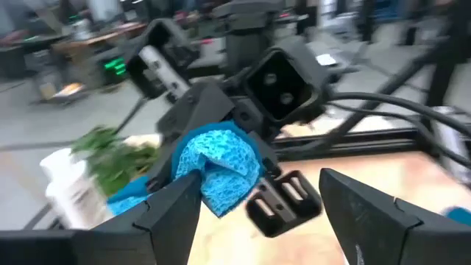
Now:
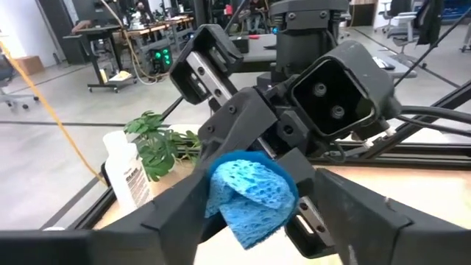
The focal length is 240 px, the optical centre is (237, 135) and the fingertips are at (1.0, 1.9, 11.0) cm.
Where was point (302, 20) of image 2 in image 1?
[242, 21]
